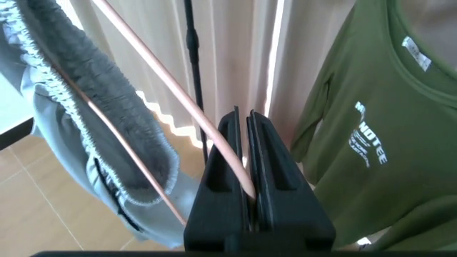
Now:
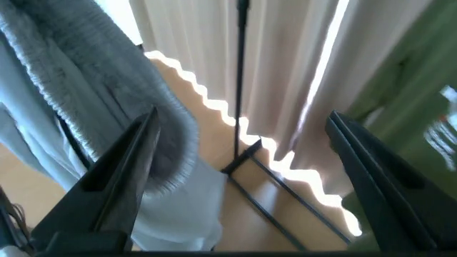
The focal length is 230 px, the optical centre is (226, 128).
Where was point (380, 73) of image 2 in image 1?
[315, 91]
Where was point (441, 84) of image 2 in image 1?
[354, 100]
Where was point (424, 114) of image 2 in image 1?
[347, 124]
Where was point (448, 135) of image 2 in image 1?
[361, 139]
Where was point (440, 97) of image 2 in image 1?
[354, 110]
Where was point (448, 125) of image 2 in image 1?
[360, 131]
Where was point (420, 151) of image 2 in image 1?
[348, 154]
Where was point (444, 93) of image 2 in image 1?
[356, 106]
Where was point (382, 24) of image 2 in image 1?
[309, 52]
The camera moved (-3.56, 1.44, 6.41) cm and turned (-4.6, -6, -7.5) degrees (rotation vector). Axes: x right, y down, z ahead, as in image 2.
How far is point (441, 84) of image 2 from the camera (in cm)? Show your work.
In image 1: (354, 100)
Lens distortion: too large to triangulate
Depth by eye ≈ 36.7 cm
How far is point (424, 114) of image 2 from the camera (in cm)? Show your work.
In image 1: (347, 124)
Lens distortion: too large to triangulate
Depth by eye ≈ 39.1 cm
